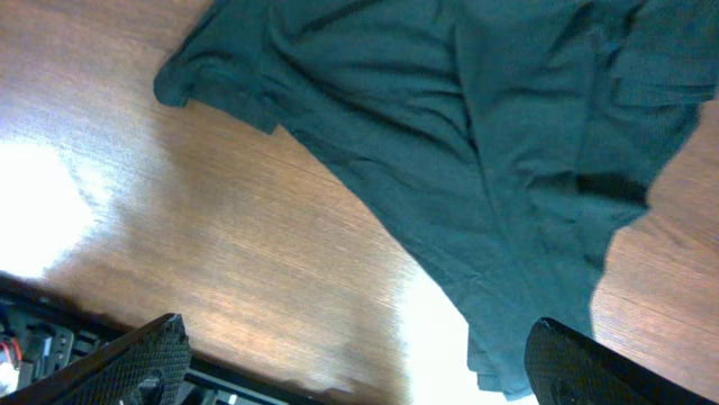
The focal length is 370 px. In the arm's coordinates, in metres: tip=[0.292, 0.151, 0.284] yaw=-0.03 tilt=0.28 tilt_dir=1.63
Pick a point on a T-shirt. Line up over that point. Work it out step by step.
T-shirt: pixel (495, 114)
Going straight down, the gripper lands at: (364, 191)
Gap right in the picture ≈ 0.132 m
Gap up in the picture ≈ 0.081 m
Picture right, in the arm's axes = (cos(yaw), sin(yaw)) = (cos(-0.03), sin(-0.03)) = (1.000, -0.030)
Picture up, in the arm's axes = (-sin(yaw), cos(yaw)) = (0.030, 1.000)
Move = gap right × picture right + gap up × picture up = 0.132 × (1.000, -0.030) + 0.081 × (0.030, 1.000) = (0.134, 0.077) m
Goal = tip + move = (0.292, 0.151) + (0.134, 0.077) = (0.426, 0.228) m
Length of the move = √(0.134² + 0.077²) = 0.155 m
Lined up before moving (within 0.02 m)? 0.155 ≥ 0.02, so no
